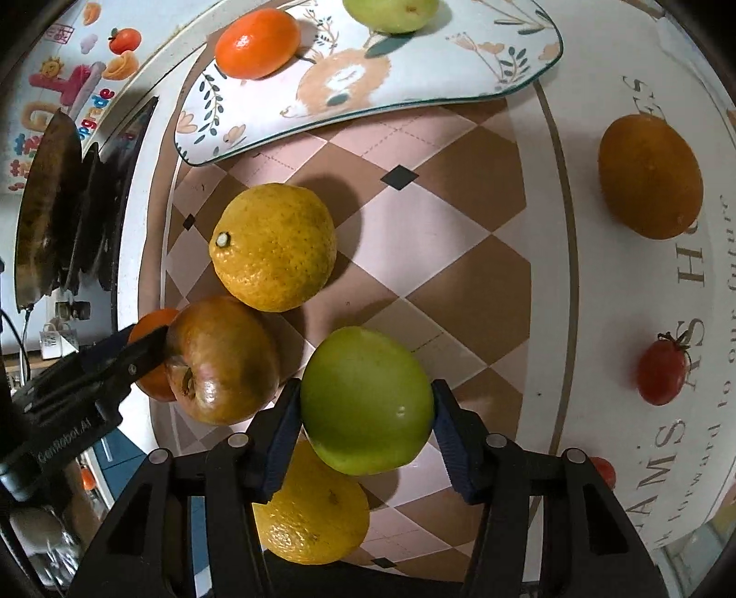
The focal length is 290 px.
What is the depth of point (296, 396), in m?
0.101
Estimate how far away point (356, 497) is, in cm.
11.3
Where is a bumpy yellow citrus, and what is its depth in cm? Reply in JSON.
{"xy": [274, 246], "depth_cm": 9.9}
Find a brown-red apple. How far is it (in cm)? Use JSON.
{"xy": [223, 359], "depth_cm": 10.9}
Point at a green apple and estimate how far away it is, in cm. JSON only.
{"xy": [366, 399], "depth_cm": 8.9}
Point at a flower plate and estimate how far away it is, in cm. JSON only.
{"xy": [460, 78], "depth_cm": 10.4}
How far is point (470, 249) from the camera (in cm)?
11.9
